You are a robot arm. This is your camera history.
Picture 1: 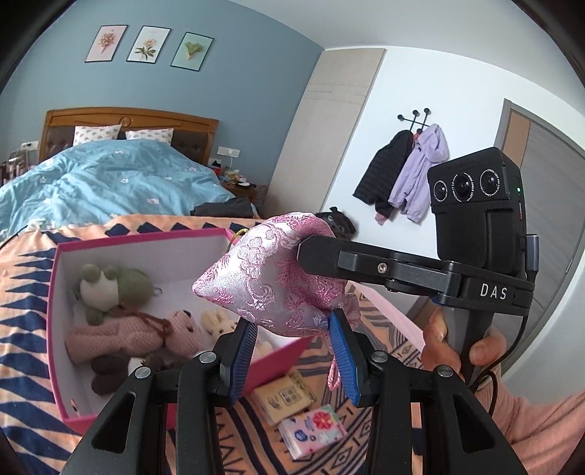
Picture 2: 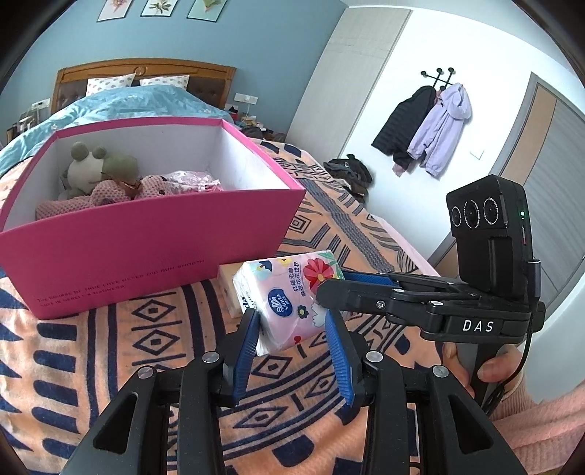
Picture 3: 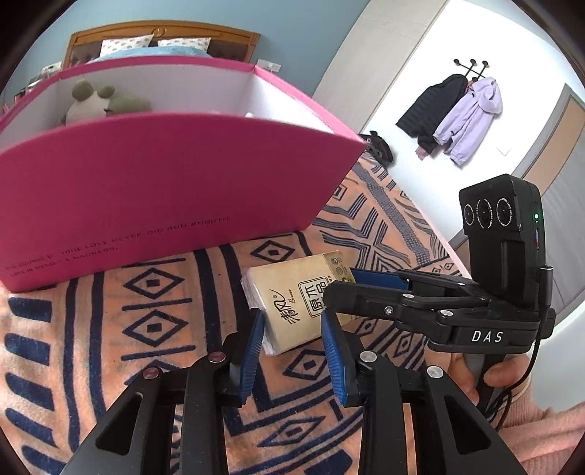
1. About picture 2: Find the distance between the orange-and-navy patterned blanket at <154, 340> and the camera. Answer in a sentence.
Seen from the camera, the orange-and-navy patterned blanket at <154, 340> lies at a depth of 15.7 cm.
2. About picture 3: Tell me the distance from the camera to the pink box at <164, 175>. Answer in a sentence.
By my estimate, the pink box at <164, 175> is 9.2 cm from the camera.
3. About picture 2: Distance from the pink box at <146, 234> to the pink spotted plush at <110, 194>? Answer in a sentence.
In the real scene, the pink spotted plush at <110, 194> and the pink box at <146, 234> are separated by 9.6 cm, point to point.
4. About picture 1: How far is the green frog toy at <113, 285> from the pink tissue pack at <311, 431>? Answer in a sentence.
The direct distance between the green frog toy at <113, 285> and the pink tissue pack at <311, 431> works out to 31.9 cm.
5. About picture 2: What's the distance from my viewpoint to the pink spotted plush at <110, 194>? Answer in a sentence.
The estimated depth of the pink spotted plush at <110, 194> from the camera is 16.5 cm.
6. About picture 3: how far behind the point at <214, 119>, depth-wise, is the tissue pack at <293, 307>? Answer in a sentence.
From the camera, the tissue pack at <293, 307> is more distant than the point at <214, 119> by 4.5 cm.
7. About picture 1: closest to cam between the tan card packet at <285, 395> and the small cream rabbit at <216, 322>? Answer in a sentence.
Checking the tan card packet at <285, 395> against the small cream rabbit at <216, 322>, the one with less depth is the tan card packet.
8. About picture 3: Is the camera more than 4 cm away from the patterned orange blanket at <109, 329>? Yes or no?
Yes.
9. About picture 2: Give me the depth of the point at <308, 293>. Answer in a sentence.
From the lens, the point at <308, 293> is about 13.5 cm away.
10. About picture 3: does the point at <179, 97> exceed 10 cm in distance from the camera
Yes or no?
Yes.
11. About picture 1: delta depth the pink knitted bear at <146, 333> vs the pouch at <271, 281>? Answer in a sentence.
The front-to-back separation from the pouch at <271, 281> back to the pink knitted bear at <146, 333> is 10.8 cm.
